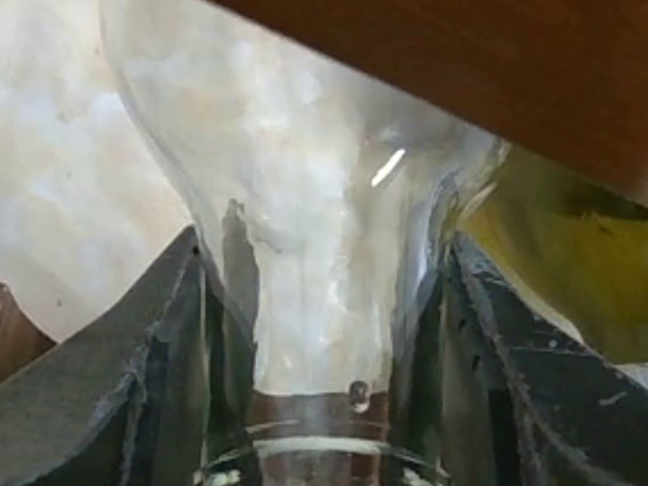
Depth of the point at [334, 304] from the viewer? 11 centimetres
How far would I have to move to get from the point at [334, 304] to the point at [644, 83] in a straight line? 6 centimetres
What is the depth value of the point at [213, 389]? 11 centimetres
Looking at this photo, what's the depth of the point at [496, 28]? 6 centimetres
Depth to the point at [644, 83], please. 6 centimetres
